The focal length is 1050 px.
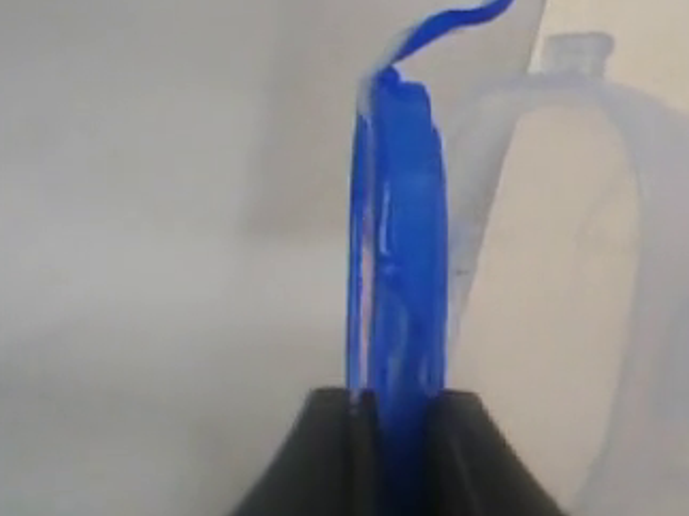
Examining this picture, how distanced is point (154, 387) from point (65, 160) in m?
0.12

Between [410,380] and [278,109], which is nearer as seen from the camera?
[410,380]

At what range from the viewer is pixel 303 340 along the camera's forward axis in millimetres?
523

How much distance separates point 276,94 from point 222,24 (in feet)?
0.13

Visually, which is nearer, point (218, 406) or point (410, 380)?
point (410, 380)

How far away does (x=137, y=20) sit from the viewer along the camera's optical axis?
1.514 feet

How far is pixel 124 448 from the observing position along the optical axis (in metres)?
0.51

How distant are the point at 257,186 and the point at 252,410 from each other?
11.3cm

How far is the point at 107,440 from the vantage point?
50.7 centimetres

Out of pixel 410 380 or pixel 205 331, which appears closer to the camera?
pixel 410 380

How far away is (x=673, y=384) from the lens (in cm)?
39.2

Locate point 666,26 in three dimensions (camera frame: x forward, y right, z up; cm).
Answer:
(42.3, 13.2, 9.5)

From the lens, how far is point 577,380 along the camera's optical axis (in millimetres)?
456

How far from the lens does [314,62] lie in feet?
1.60

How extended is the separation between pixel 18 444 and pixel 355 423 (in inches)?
16.40

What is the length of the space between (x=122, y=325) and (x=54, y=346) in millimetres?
31

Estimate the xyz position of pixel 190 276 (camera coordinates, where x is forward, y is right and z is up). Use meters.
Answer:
(0.498, -0.072, -0.008)

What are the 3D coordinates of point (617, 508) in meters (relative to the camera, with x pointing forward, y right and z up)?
(0.416, 0.109, -0.100)

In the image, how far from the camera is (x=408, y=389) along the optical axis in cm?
12.1

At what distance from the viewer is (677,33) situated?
0.42m

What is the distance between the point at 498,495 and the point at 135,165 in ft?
1.33
